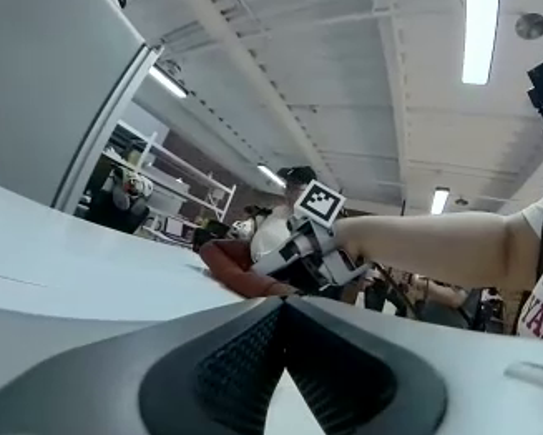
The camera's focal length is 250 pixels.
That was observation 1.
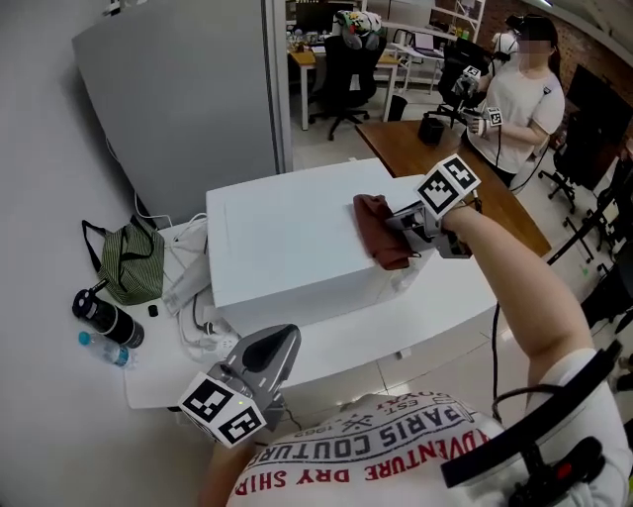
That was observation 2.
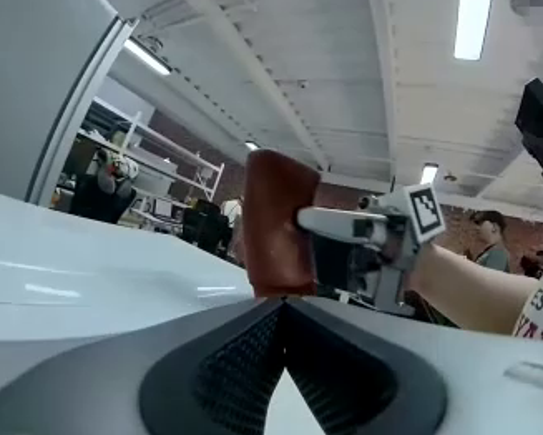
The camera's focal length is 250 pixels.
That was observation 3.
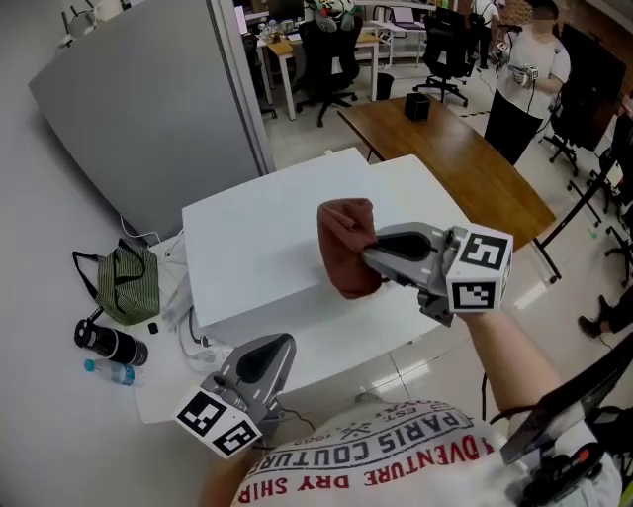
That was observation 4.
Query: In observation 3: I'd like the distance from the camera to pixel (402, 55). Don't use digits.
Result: One hundred eighty-three centimetres.
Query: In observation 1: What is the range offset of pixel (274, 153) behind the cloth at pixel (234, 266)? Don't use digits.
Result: Four hundred fifteen centimetres.
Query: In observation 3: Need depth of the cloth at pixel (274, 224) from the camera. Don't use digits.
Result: Twenty-six centimetres.
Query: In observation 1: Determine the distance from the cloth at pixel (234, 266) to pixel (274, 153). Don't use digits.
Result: Four hundred thirty-four centimetres.
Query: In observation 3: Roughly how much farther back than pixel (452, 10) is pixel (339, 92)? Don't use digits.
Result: One hundred fifty-five centimetres.
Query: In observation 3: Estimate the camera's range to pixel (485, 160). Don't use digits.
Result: Two hundred ninety-four centimetres.
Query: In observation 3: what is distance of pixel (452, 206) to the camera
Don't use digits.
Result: Three hundred ninety-four centimetres.
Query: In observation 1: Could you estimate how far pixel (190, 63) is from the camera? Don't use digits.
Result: Two hundred seventy-eight centimetres.
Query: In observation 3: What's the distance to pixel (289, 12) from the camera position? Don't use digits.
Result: One hundred seventy-seven centimetres.
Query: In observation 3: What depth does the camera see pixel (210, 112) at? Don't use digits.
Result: Three hundred ninety-three centimetres.
